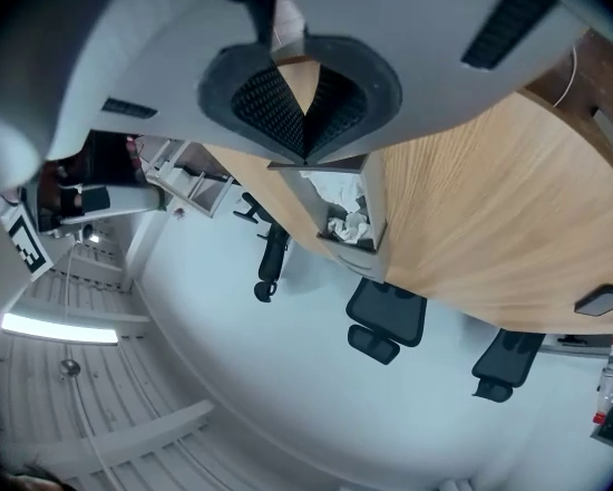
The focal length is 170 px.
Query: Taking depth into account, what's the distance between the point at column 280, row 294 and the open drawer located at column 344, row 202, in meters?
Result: 1.62
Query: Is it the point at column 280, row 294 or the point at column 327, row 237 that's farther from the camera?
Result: point at column 280, row 294
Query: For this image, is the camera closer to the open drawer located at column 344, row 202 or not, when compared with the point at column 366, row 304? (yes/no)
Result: yes
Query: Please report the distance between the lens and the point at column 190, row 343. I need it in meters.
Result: 1.80
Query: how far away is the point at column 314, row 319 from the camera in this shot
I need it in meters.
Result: 1.54
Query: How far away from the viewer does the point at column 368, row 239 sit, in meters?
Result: 0.27
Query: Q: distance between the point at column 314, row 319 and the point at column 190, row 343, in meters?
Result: 1.75
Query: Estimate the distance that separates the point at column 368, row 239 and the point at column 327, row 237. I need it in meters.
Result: 0.08
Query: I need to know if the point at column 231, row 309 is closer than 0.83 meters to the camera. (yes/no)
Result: no
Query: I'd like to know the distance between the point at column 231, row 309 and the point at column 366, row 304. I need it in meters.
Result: 1.52
